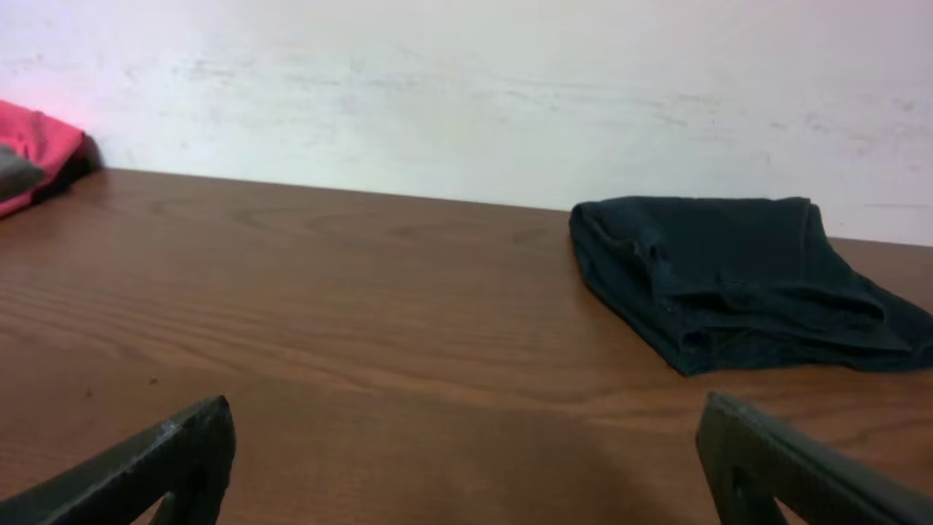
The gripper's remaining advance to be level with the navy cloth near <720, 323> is 25 centimeters.
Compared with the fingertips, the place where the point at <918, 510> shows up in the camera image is lower.
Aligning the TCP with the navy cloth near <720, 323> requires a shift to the right.
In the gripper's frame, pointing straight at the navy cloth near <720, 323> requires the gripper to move down.
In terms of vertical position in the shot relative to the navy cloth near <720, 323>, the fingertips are further down.
